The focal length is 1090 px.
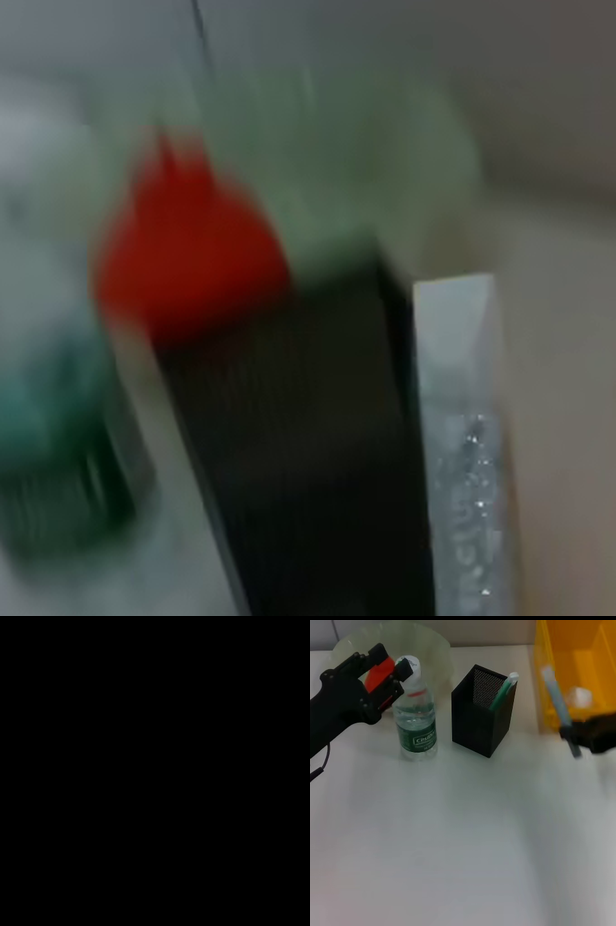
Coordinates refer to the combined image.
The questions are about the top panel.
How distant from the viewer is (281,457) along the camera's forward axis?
0.27 meters

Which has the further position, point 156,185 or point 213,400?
point 156,185

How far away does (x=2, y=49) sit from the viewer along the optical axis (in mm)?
731

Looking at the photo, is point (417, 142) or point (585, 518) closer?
point (585, 518)

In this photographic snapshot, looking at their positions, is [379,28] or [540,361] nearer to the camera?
[540,361]

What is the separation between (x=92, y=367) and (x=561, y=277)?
0.20m

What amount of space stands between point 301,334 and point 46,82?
1.342 ft

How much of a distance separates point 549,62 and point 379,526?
27.4 centimetres

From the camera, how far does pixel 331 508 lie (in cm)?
27.8

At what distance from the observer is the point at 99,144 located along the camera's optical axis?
0.53 m

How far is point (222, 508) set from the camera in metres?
0.27

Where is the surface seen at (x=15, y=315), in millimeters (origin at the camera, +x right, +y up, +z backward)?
(-85, -2, -315)

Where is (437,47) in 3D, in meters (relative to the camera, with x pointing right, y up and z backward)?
(0.060, 0.122, -0.518)

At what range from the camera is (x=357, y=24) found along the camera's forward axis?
0.53 m

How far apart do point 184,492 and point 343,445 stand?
14.4cm

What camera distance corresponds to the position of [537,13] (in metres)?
0.48

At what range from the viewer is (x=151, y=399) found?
439 millimetres
